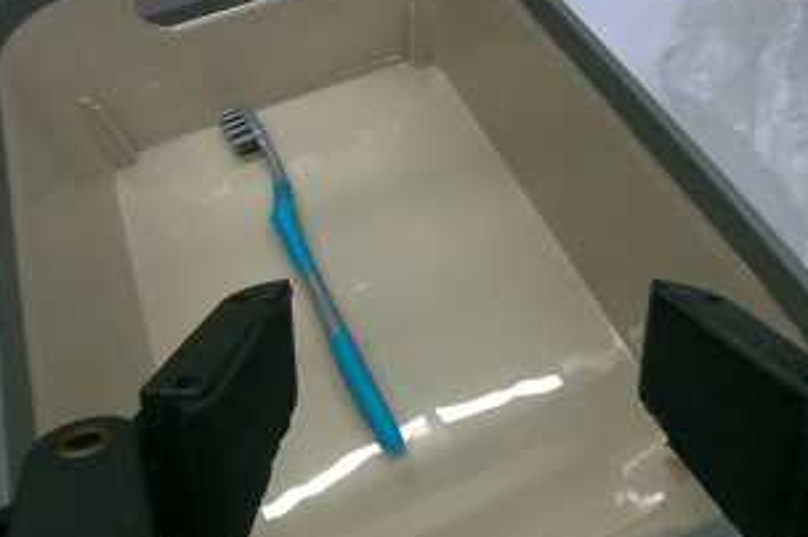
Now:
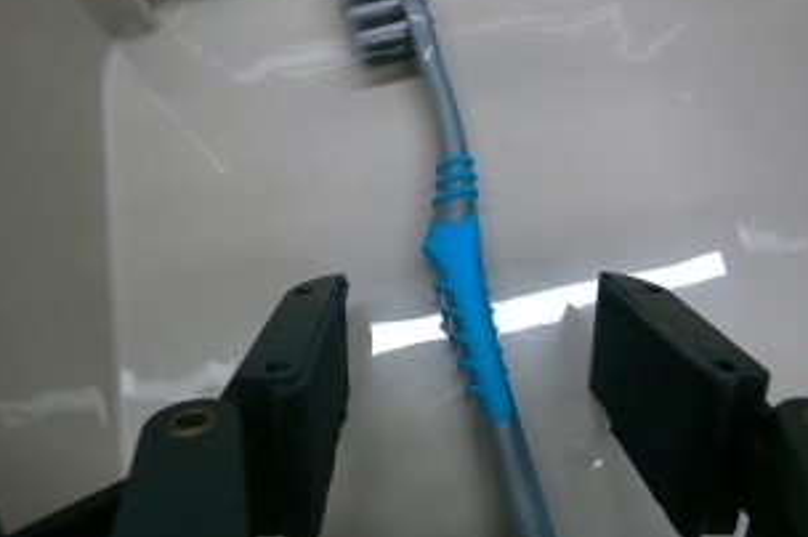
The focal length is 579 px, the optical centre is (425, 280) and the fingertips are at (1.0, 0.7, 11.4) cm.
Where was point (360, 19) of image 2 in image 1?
[231, 136]
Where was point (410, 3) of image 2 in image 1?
[252, 125]
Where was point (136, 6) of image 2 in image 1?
[128, 152]
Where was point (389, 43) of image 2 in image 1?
[246, 143]
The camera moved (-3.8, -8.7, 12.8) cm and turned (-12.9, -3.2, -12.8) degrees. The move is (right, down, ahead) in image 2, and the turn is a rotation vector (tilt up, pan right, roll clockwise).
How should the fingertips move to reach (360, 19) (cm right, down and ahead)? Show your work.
Match in image 1: (231, 136)
Lens distortion: small
With the camera's turn undone = (231, 136) rotated by (12.9, 3.2, 12.8) degrees = (304, -49)
Shift in y = -49 − 19 = -68 px
Pixels from centre = -49 − 280 = -329 px
Depth = (focal length × move down − pixels from centre × move ahead) ÷ shift = (579 × (-8.7) − (-329) × 12.8) ÷ (-68) = (-5037.3 − (-4211.2)) ÷ (-68) = -826.1 ÷ (-68) = 12.1 cm
Right of the camera = (x − centre x) × depth ÷ focal length = (360 − 425) × 12.1 ÷ 579 = -1.4 cm
Down from the camera = (y − centre y) × depth ÷ focal length = (19 − 280) × 12.1 ÷ 579 = -5.5 cm
Offset = (right, down, depth) − fingertips = (-1.4, -5.5, 12.1) − (1.0, 0.7, 11.4) = (-2.4, -6.2, 0.7) cm
Between the fingers? no
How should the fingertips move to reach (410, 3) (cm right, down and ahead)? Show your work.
Match in image 1: (252, 125)
Lens distortion: small
With the camera's turn undone = (252, 125) rotated by (12.9, 3.2, 12.8) degrees = (328, -57)
Shift in x = 328 − 410 = -82 px
Pixels from centre = 328 − 425 = -97 px
Depth = (focal length × move right − pixels from centre × move ahead) ÷ shift = (579 × (-3.8) − (-97) × 12.8) ÷ (-82) = (-2200.2 − (-1241.6)) ÷ (-82) = -958.6 ÷ (-82) = 11.7 cm
Right of the camera = (x − centre x) × depth ÷ focal length = (410 − 425) × 11.7 ÷ 579 = -0.3 cm
Down from the camera = (y − centre y) × depth ÷ focal length = (3 − 280) × 11.7 ÷ 579 = -5.6 cm
Offset = (right, down, depth) − fingertips = (-0.3, -5.6, 11.7) − (1.0, 0.7, 11.4) = (-1.3, -6.3, 0.3) cm
Between the fingers? no
